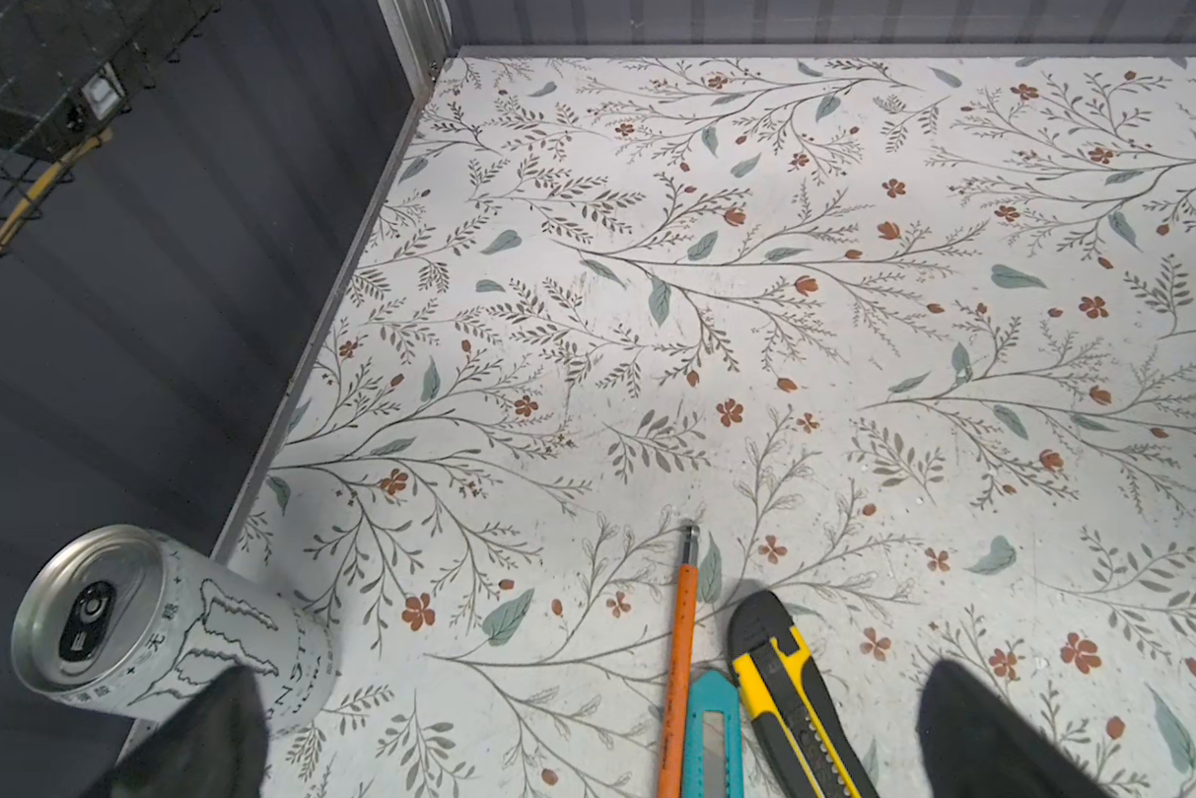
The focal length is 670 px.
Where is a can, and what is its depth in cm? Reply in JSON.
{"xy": [137, 616], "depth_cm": 23.3}
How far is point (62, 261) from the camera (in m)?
0.332
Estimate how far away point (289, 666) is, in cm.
30.8
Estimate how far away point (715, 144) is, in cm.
53.2
